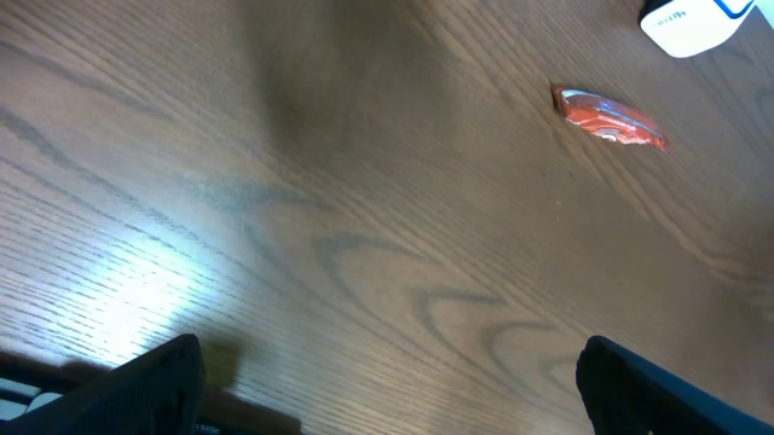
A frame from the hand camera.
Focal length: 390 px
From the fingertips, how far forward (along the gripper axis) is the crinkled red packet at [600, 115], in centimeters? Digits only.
36.2
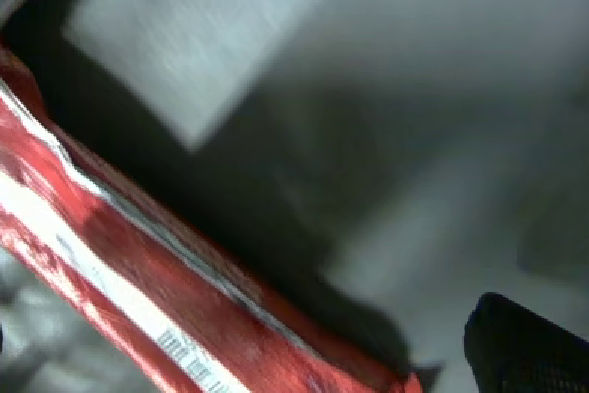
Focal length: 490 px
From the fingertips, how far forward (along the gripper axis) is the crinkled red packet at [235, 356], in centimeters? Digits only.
1.1
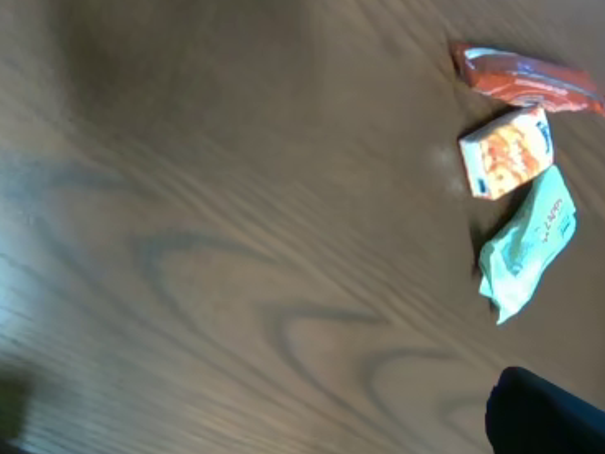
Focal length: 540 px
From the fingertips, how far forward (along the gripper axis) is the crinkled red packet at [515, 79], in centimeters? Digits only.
34.4
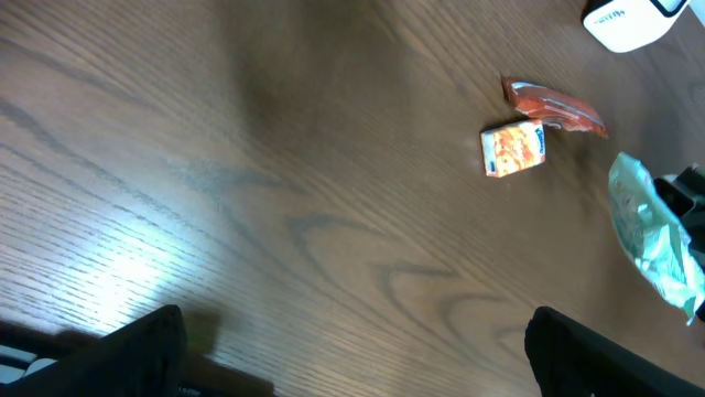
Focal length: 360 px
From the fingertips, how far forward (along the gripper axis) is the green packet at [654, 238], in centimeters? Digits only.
16.4
